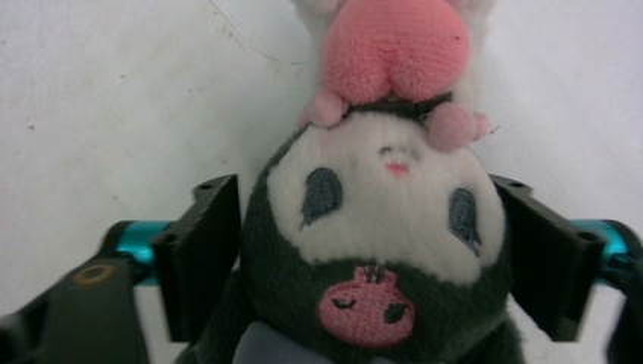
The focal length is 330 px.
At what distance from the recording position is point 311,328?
2.62 inches

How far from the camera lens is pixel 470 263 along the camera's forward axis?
63mm

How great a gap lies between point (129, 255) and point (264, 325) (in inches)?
1.19

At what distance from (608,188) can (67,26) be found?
201 mm

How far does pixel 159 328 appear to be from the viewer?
0.329 feet

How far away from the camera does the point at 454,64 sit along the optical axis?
64 millimetres

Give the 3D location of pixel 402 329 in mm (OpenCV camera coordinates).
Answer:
(16, 28, 63)

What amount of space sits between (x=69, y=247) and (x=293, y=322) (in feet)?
0.319

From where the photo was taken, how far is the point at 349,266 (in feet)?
0.205

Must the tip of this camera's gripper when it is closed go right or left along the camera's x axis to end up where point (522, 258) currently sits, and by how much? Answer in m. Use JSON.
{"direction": "right", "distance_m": 0.036}

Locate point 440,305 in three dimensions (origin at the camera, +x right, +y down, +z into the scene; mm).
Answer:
(23, 23, 62)

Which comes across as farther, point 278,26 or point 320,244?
point 278,26

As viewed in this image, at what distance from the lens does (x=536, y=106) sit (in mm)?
113

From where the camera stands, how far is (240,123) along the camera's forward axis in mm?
117

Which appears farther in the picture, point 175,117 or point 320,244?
point 175,117

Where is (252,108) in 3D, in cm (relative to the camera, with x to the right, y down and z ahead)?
(-2.4, -2.6, 11.7)

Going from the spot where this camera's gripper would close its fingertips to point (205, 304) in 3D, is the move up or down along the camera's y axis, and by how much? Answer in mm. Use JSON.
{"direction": "down", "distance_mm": 18}

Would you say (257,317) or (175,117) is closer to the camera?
(257,317)

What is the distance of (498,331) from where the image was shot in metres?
0.062

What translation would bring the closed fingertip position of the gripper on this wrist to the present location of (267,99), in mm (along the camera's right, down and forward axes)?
(-28, -38, 5)

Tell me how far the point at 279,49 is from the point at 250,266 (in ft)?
0.276

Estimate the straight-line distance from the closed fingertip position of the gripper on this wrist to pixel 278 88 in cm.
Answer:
4.8

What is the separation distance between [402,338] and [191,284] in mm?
43

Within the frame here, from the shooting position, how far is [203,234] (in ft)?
0.234

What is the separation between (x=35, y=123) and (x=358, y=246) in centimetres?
13.0
